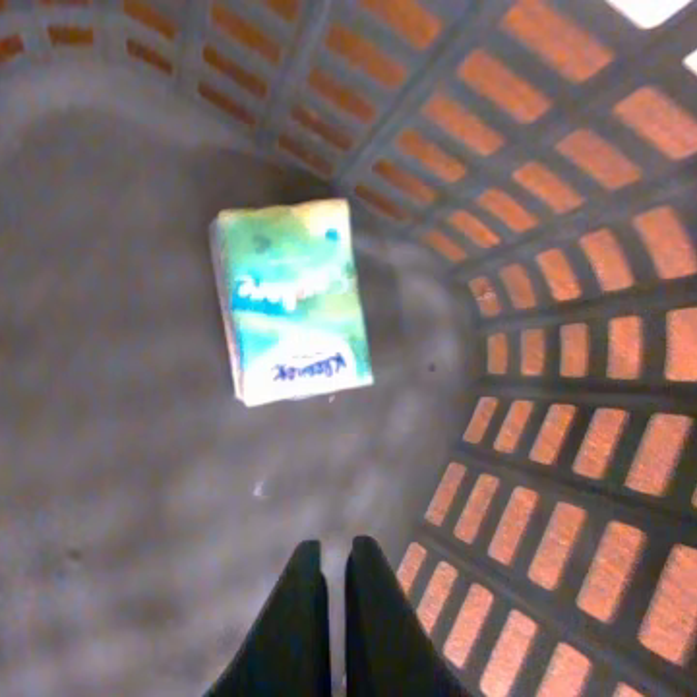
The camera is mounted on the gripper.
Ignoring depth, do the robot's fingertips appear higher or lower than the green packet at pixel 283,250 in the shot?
In the shot, the robot's fingertips appear lower than the green packet at pixel 283,250.
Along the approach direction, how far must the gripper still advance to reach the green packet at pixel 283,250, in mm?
About 150 mm.
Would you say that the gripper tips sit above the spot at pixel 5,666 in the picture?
Yes.
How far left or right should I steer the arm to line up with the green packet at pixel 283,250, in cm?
Maybe 2.1 cm left.
